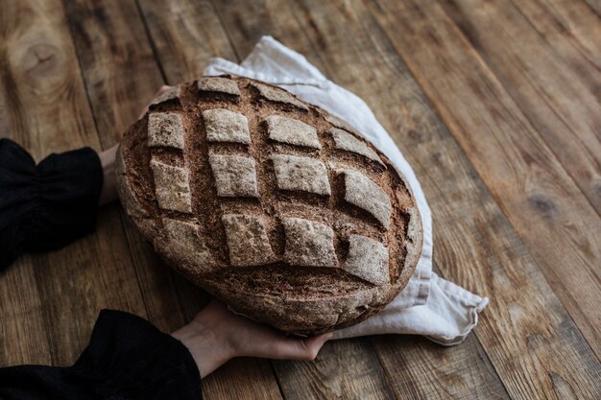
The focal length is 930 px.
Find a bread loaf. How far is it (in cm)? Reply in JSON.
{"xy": [270, 202], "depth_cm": 87.5}
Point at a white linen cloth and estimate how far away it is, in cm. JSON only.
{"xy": [423, 287], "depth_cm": 96.7}
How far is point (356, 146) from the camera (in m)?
0.922
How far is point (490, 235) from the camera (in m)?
1.048
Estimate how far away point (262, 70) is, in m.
1.147
